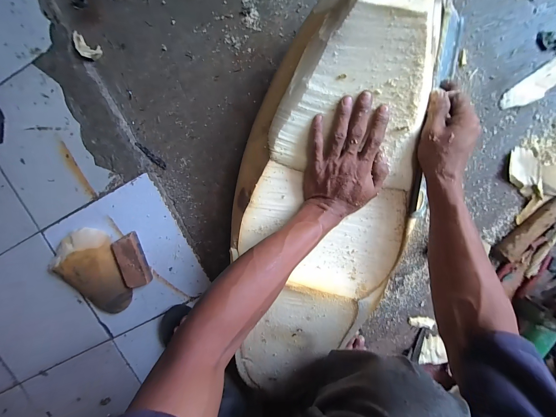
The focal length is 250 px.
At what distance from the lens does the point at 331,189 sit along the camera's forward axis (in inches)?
14.65

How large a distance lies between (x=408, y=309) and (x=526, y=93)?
18.64 inches

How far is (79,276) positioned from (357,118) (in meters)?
0.629

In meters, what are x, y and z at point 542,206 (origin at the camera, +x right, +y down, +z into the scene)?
(0.511, -0.004, 0.483)

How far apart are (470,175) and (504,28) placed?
0.264 m

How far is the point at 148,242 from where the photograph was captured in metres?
0.554

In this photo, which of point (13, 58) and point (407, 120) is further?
point (13, 58)

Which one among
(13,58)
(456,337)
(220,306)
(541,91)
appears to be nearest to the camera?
(220,306)

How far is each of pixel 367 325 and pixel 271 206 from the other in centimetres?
36.4

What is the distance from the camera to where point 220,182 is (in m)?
0.538

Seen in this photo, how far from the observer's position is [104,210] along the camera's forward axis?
541 mm

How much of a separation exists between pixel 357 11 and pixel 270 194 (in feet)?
0.863

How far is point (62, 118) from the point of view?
0.525 m

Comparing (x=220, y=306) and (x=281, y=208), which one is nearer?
(x=220, y=306)

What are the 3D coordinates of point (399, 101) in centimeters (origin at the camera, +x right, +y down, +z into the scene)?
(16.3, -14.4, 33.8)

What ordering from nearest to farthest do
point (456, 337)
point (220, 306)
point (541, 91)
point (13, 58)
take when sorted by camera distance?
point (220, 306), point (456, 337), point (541, 91), point (13, 58)

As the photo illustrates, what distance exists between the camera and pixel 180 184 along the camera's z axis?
0.549 m

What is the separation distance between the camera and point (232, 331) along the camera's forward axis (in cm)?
25.9

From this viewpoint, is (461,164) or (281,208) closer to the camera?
(461,164)

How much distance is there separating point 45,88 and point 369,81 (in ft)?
2.085

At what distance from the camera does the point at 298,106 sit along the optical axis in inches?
14.13

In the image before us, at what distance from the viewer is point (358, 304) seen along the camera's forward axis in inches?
16.67

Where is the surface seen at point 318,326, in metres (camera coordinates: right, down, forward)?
(0.073, 0.214, 0.452)
